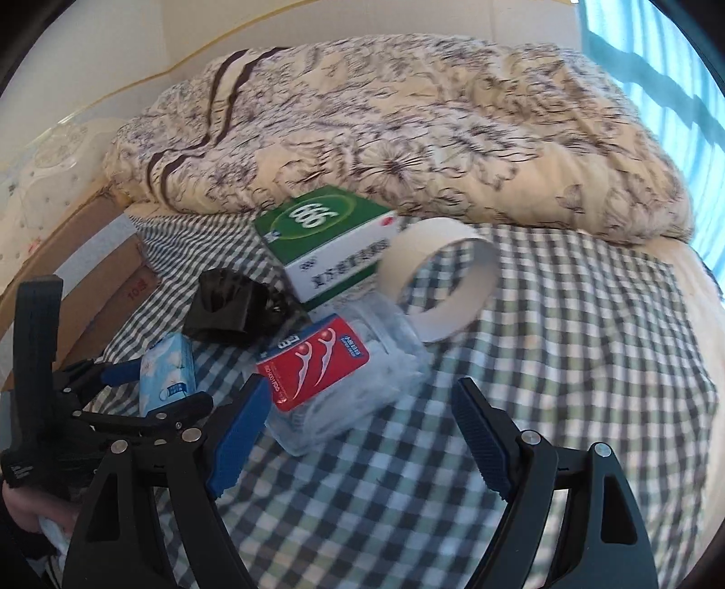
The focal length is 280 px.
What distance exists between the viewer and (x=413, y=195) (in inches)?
10.85

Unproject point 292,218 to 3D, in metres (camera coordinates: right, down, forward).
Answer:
(-0.048, -0.060, 0.184)

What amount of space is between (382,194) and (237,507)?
30.5 centimetres

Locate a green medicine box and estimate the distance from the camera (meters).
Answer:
(331,240), 0.150 meters

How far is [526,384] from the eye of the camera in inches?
5.91

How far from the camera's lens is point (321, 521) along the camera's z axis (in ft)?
0.370

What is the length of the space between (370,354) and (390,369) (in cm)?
1.2

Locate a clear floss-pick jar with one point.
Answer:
(349, 376)

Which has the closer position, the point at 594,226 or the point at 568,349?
the point at 568,349

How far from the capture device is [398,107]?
1.139ft

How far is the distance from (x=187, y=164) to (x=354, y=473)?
0.577m

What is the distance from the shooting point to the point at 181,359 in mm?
177

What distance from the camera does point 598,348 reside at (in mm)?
146

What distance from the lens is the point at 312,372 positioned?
0.407 ft

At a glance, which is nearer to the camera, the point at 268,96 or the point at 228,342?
the point at 228,342

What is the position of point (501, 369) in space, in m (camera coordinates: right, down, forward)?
(0.090, 0.042, 0.161)

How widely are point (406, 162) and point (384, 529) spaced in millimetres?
313

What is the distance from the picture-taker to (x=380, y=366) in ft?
0.415

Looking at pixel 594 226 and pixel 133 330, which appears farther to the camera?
pixel 133 330
